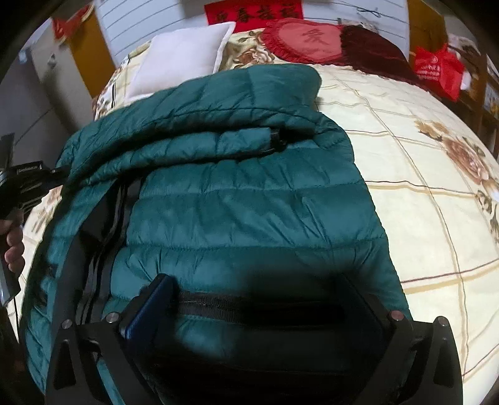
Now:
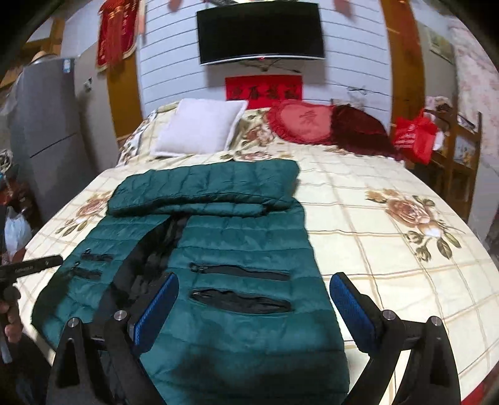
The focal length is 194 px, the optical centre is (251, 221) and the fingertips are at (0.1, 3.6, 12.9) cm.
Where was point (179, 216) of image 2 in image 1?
[130, 179]
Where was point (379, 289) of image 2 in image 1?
[466, 299]
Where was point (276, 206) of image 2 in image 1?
[293, 128]
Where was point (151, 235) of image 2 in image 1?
[90, 224]
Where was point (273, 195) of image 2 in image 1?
[285, 107]
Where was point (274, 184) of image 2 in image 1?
[286, 91]
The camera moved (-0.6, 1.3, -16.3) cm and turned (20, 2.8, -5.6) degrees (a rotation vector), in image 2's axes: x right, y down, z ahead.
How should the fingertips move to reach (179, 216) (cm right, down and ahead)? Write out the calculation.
Same point in image 1: (130, 179)
Lens distortion: too large to triangulate
Depth by eye ≈ 33.8 cm
Right of the camera ≈ -13.1 cm
Down from the camera ≈ -1.0 cm
From the fingertips = (right, down, depth) - fingertips = (-13.1, -1.0, 33.8) - (0.1, 3.6, 12.9) = (-13.2, -4.6, 20.9) cm
Between the fingers? no
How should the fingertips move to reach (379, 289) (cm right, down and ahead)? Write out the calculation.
Same point in image 1: (466, 299)
Lens distortion: too large to triangulate
Depth by eye ≈ 21.3 cm
Right of the camera ≈ 17.7 cm
Down from the camera ≈ 9.3 cm
From the fingertips = (right, down, depth) - fingertips = (17.7, 9.3, 21.3) - (0.1, 3.6, 12.9) = (17.6, 5.7, 8.4) cm
Between the fingers? no
